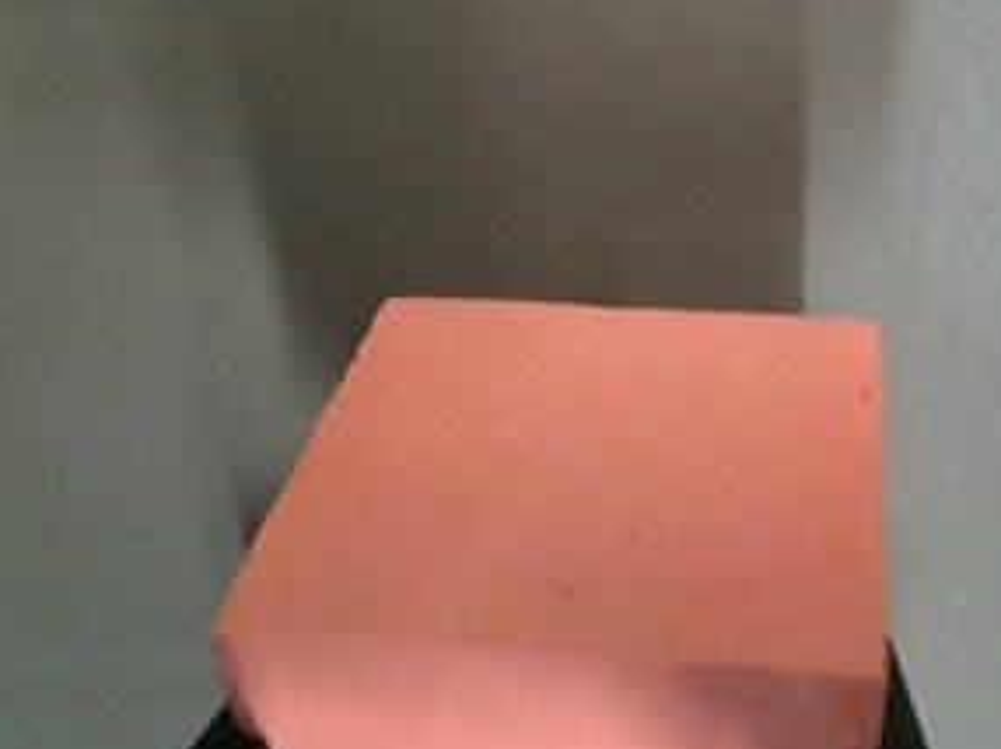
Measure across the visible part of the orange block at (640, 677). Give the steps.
Physical size ≈ 5.9 cm
Edges: (225, 677), (883, 677)
Size in the image = 883 - 225 = 658 px
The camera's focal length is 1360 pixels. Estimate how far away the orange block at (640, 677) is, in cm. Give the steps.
Depth = focal length × physical size / size in the image = 1360 × 5.9 / 658 = 12.2 cm
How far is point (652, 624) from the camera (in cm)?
11.8
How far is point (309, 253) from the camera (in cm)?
20.7
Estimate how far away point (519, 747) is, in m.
0.120
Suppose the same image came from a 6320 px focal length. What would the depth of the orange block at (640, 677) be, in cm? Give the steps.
Depth = focal length × physical size / size in the image = 6320 × 5.9 / 658 = 56.7 cm
